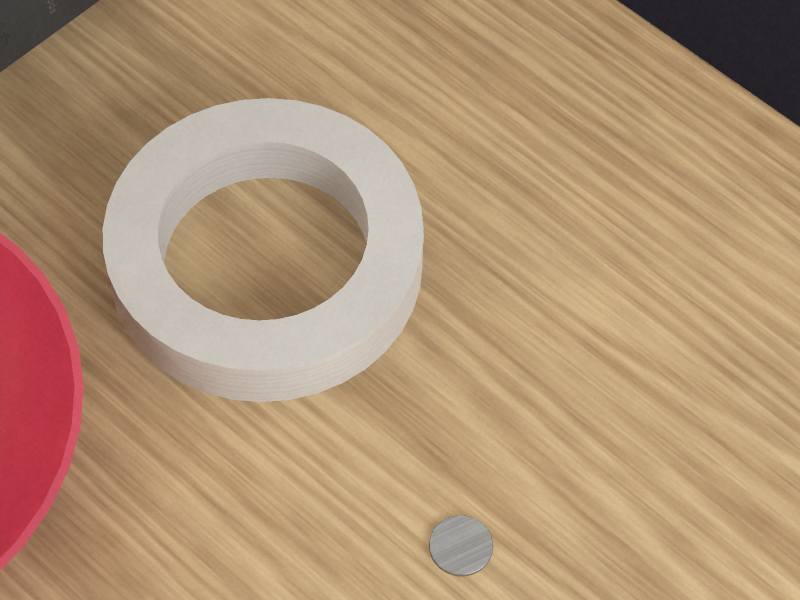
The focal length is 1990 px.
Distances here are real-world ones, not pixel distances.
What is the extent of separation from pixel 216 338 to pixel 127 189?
0.07 m

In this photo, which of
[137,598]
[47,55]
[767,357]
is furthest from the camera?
[47,55]

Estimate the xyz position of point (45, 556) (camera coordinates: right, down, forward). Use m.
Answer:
(-0.121, 0.088, 0.680)

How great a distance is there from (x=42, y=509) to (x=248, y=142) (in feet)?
0.55

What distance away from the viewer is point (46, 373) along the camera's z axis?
68.6 centimetres

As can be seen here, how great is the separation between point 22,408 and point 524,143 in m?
0.22

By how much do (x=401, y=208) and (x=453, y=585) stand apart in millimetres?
140

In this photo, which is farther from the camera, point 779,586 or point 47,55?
point 47,55

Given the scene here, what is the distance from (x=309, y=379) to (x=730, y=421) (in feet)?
0.49

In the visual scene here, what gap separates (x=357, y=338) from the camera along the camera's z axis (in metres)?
0.70

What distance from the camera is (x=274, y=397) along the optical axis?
0.71 m

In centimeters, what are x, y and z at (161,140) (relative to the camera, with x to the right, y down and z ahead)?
(-8.8, -5.9, 73.8)

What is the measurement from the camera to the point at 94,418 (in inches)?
27.83

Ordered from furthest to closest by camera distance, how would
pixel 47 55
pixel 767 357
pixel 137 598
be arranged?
pixel 47 55 → pixel 767 357 → pixel 137 598

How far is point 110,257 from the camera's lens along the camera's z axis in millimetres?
712

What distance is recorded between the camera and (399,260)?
0.71m

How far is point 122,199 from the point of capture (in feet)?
2.38

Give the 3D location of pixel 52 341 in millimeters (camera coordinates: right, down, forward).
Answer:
(-119, 14, 684)

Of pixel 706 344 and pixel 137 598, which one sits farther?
pixel 706 344

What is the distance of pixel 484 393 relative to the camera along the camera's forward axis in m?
0.71

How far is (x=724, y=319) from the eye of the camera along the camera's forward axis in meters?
0.73

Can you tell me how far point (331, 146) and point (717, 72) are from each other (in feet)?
0.53

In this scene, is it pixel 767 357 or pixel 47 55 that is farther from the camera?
pixel 47 55
